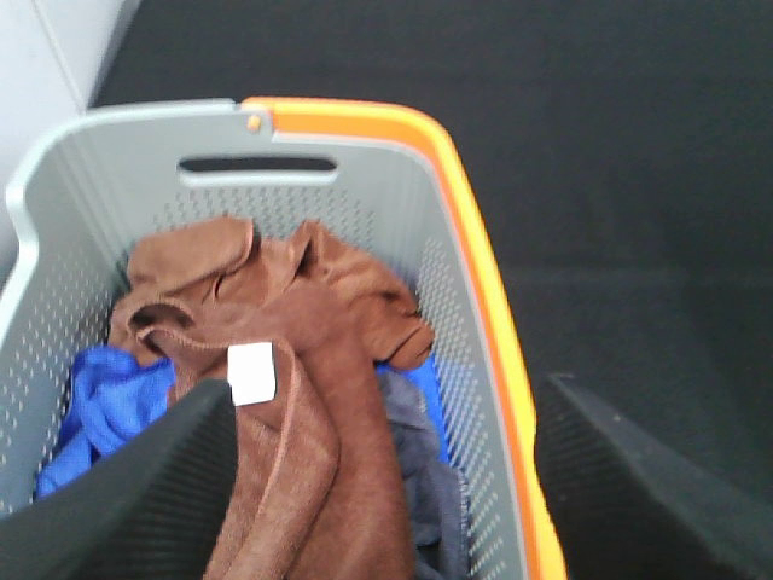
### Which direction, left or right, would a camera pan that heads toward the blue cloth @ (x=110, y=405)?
left

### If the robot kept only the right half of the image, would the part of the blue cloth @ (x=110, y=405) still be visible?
no

